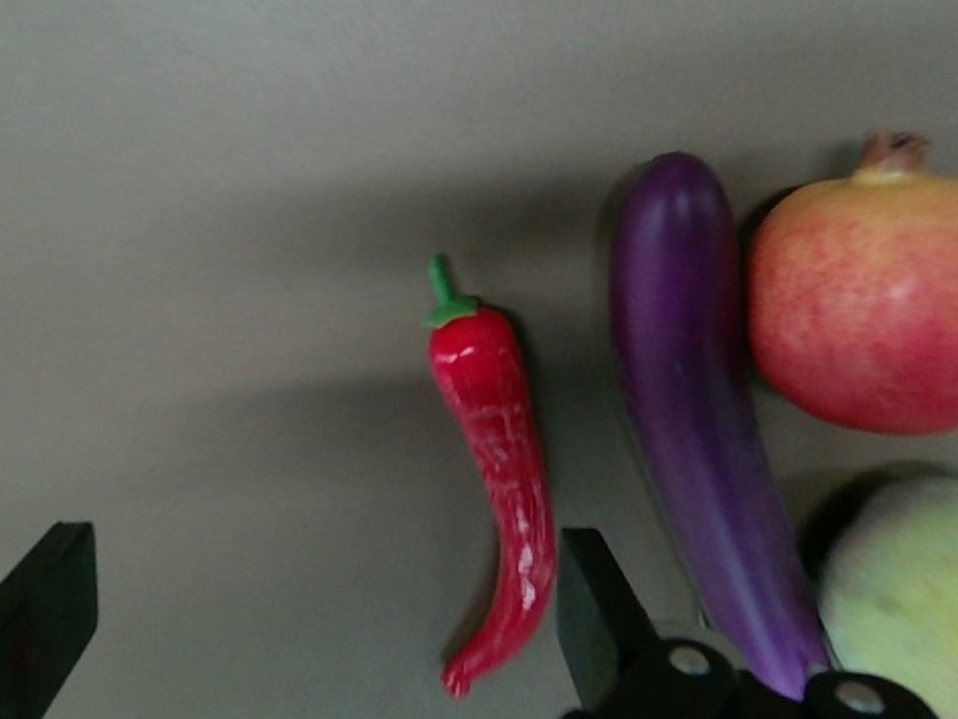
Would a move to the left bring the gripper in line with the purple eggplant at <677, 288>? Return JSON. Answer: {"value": false}
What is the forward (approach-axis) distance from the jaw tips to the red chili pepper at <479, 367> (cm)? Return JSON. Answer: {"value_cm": 9.4}
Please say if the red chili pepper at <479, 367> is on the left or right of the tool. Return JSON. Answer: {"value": "right"}
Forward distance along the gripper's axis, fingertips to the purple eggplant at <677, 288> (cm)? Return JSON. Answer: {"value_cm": 7.7}
